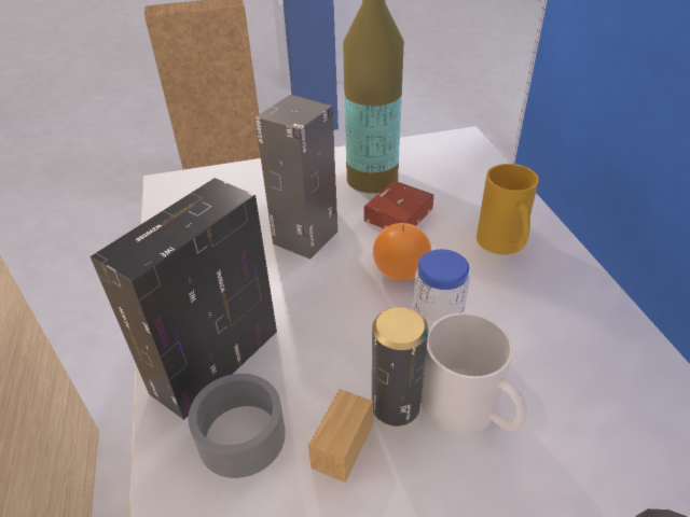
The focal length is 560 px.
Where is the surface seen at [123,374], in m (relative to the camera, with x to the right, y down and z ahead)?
(-0.607, 0.317, 1.543)

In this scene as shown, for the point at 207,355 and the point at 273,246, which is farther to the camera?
the point at 273,246

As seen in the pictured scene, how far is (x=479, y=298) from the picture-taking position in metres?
0.740

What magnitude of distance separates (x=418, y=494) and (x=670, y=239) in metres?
0.526

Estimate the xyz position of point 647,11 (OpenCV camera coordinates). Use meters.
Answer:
(0.407, -0.333, 0.759)

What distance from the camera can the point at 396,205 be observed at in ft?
2.795

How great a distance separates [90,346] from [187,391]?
117.7cm

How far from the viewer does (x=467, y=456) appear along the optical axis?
0.572 metres

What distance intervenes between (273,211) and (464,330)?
32.5 centimetres

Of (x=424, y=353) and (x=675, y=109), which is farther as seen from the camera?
(x=675, y=109)

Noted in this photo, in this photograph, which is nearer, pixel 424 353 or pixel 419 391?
pixel 424 353

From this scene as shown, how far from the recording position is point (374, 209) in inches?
33.27

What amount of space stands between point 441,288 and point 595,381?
0.673 feet

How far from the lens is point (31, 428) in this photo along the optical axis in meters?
1.030

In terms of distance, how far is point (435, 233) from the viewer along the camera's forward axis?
0.846 meters

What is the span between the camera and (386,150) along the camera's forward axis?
2.890 feet

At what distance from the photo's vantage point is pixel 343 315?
72.4cm
